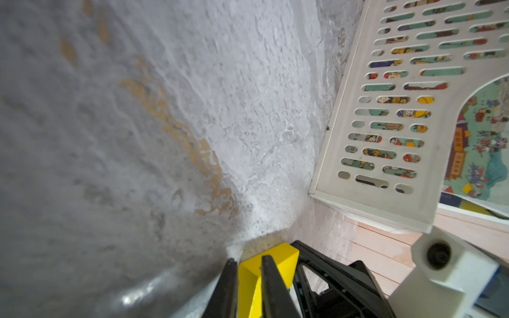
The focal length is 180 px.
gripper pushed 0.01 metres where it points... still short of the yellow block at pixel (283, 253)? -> Yes
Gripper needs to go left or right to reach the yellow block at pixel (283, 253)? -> Right
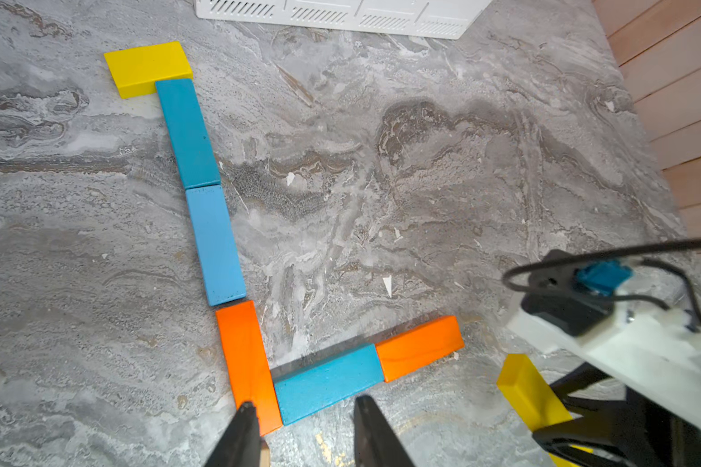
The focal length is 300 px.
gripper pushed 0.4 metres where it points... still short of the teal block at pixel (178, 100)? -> No
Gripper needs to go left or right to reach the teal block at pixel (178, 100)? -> Left
